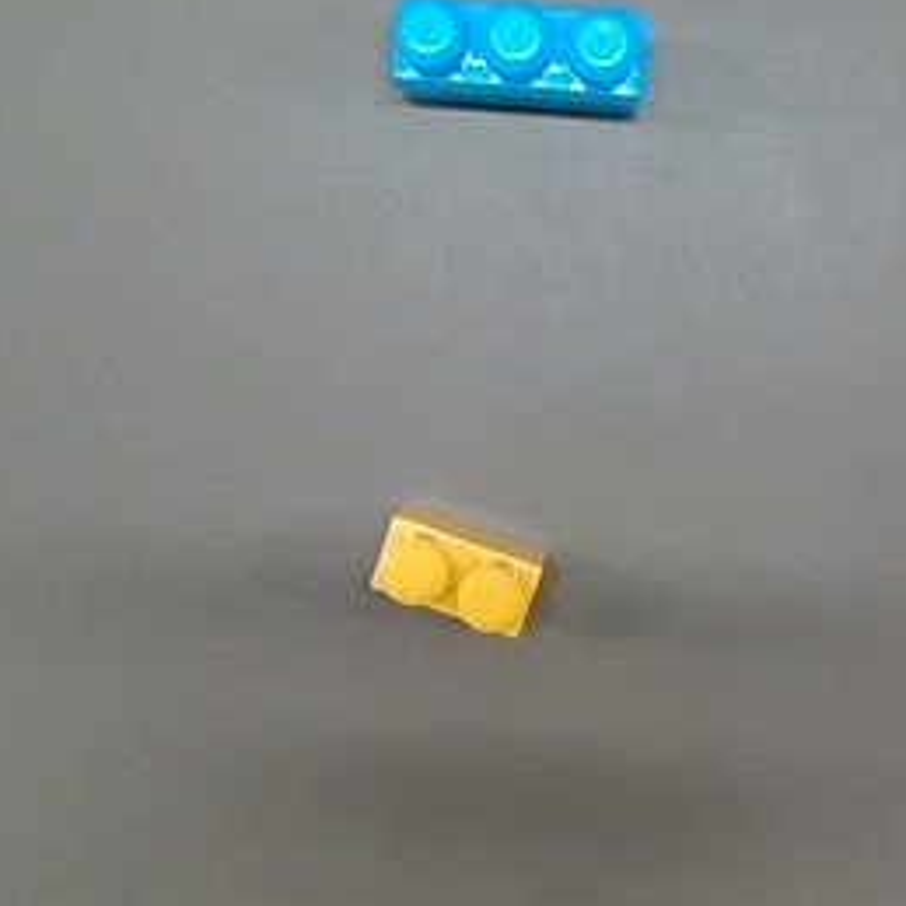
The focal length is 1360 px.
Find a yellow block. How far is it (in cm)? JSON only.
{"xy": [446, 568], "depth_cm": 52.8}
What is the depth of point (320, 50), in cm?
54.1
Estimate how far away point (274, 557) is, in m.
0.571
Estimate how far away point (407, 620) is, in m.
0.577
